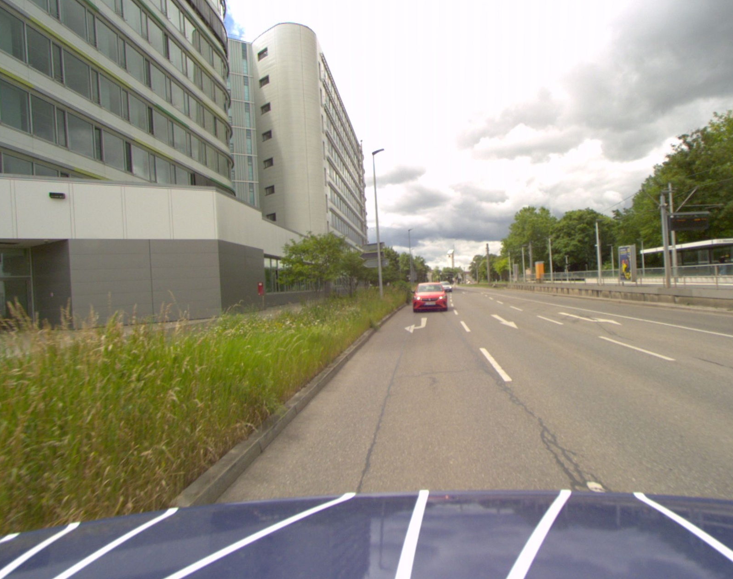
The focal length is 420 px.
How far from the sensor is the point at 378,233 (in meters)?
21.7

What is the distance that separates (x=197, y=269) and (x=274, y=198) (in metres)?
33.2

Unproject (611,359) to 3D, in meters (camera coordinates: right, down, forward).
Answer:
(5.16, 1.47, 8.13)

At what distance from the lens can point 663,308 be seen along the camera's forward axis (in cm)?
1655

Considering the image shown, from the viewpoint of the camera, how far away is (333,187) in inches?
2211

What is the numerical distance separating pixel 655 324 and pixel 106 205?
2130 centimetres

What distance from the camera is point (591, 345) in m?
9.71

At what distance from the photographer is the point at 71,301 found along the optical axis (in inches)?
711

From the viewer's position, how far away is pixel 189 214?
19.6m

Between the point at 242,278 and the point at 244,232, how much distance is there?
254cm

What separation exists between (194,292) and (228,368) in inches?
624

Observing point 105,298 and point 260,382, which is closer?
point 260,382

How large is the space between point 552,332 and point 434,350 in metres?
5.07

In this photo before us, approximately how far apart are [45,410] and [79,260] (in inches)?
699

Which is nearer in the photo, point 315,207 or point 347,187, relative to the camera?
point 315,207

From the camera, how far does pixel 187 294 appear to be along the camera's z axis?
64.3 ft

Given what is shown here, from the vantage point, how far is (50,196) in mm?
17914

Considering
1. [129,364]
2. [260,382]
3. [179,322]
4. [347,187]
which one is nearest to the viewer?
[129,364]

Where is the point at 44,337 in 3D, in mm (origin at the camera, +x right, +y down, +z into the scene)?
(-11451, 1744, 17146)

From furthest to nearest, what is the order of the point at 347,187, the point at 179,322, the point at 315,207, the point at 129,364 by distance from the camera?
the point at 347,187 > the point at 315,207 > the point at 179,322 > the point at 129,364

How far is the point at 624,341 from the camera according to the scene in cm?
1014

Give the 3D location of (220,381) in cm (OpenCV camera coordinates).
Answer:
(-138, 91, 438)

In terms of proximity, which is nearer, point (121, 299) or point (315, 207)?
point (121, 299)
